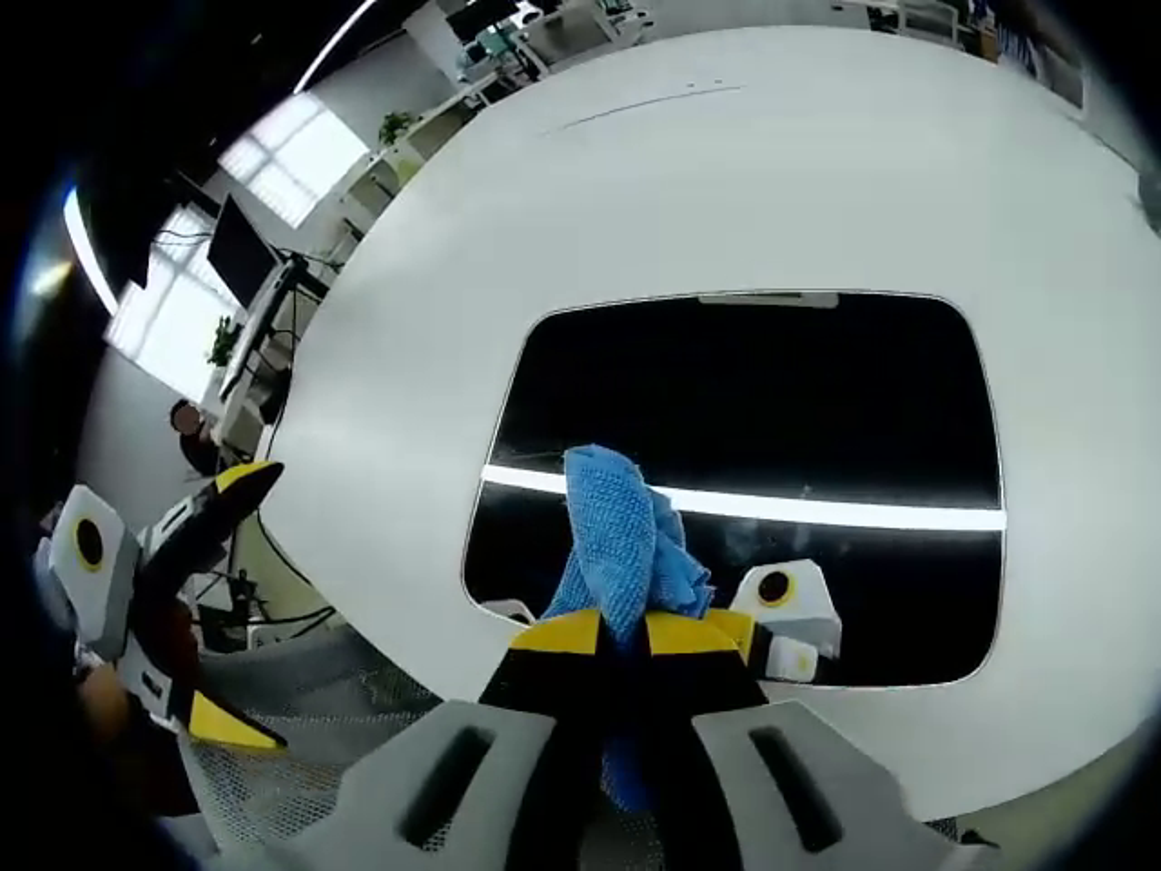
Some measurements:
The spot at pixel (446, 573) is 0.0 in above the table.
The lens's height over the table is 5.7 in.
